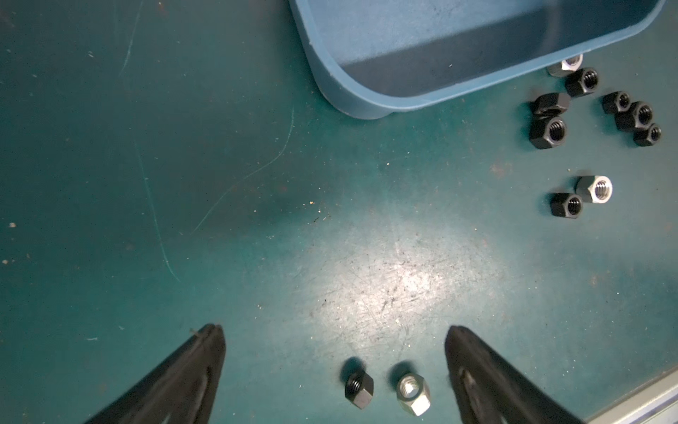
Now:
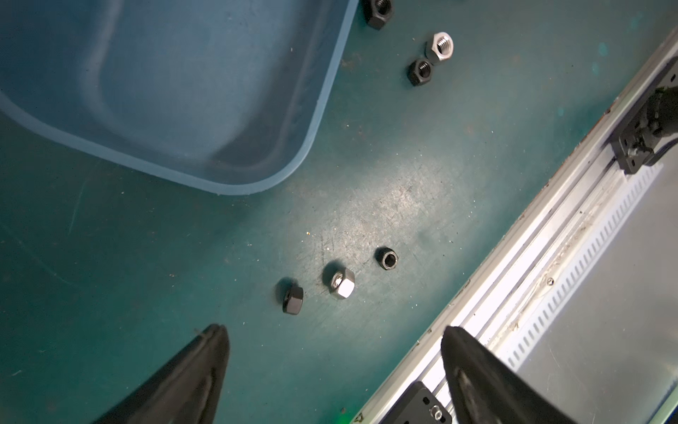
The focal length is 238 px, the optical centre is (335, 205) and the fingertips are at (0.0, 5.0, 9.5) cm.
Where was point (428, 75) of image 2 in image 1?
[576, 213]
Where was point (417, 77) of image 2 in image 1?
[564, 211]
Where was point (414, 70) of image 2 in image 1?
[563, 202]
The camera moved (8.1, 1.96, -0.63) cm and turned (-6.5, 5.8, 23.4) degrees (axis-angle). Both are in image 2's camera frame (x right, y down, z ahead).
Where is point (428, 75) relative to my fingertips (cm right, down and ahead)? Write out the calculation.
In image 1: (576, 213)
Lens distortion: small
Without the rotation = (576, 213) rotated by (6.5, -5.8, -23.4) degrees = (517, 101)
Parallax in x = 517 - 428 = 89 px
Pixels from centre = 517 - 335 = 182 px
Depth = (focal length · move right - pixels from centre · move ahead) / parallax = (238 · 8.1 - 182 · (-0.63)) / 89 = (1927.8 - (-114.66)) / 89 = 2042.46 / 89 = 22.9 cm
Right of the camera ≈ 9.0 cm
Down from the camera ≈ -11.7 cm
Offset = (right, down, depth) - fingertips = (9.0, -11.7, 22.9) - (0.0, 5.0, 9.5) = (9.0, -16.7, 13.4) cm
Between the fingers? no
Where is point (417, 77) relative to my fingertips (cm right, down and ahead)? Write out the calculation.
In image 1: (564, 211)
Lens distortion: small
Without the rotation = (564, 211) rotated by (6.5, -5.8, -23.4) degrees = (507, 104)
Parallax in x = 507 - 417 = 90 px
Pixels from centre = 507 - 335 = 172 px
Depth = (focal length · move right - pixels from centre · move ahead) / parallax = (238 · 8.1 - 172 · (-0.63)) / 90 = (1927.8 - (-108.36)) / 90 = 2036.16 / 90 = 22.6 cm
Right of the camera ≈ 7.9 cm
Down from the camera ≈ -11.3 cm
Offset = (right, down, depth) - fingertips = (7.9, -11.3, 22.6) - (0.0, 5.0, 9.5) = (7.9, -16.3, 13.1) cm
Between the fingers? no
